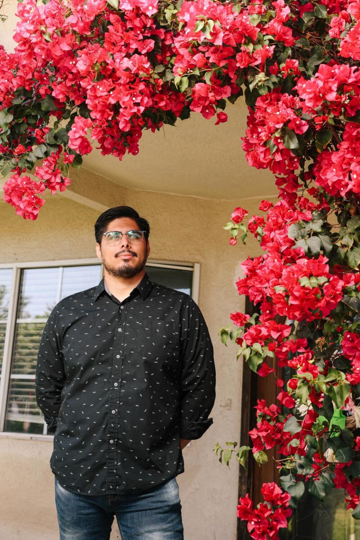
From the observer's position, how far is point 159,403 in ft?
7.70

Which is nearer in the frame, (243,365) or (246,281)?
(246,281)

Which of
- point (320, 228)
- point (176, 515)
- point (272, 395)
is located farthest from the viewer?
point (272, 395)

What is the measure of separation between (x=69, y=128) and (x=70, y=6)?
0.49 m

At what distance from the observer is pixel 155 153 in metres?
4.07

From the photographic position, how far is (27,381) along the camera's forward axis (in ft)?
16.8

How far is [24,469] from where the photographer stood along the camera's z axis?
4.79 meters

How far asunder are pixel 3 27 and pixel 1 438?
131 inches

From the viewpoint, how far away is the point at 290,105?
191 cm

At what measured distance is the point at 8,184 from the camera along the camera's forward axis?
2.48 meters

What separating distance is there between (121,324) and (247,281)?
0.72 metres

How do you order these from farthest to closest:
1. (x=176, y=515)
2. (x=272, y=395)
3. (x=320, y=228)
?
1. (x=272, y=395)
2. (x=176, y=515)
3. (x=320, y=228)

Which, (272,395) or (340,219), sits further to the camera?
(272,395)

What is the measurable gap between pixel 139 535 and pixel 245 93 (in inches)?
69.4

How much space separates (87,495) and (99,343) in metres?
0.61

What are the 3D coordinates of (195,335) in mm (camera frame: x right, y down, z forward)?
(67, 283, 2453)

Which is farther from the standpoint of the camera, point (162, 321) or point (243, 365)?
point (243, 365)

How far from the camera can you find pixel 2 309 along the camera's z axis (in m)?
5.39

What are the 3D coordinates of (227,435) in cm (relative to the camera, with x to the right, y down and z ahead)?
(37, 128, 442)

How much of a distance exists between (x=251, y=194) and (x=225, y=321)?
3.48 feet

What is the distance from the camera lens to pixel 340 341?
199cm

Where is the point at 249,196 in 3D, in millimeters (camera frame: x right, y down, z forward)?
(578, -606, 4711)

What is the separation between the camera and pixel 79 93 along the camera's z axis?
2396 millimetres
